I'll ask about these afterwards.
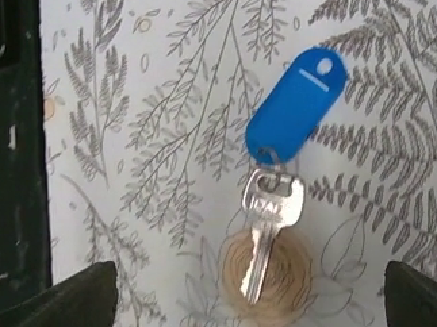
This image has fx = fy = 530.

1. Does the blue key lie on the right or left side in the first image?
Right
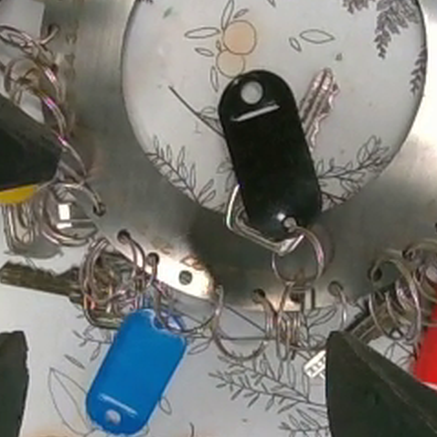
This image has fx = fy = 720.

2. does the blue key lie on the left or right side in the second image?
Left
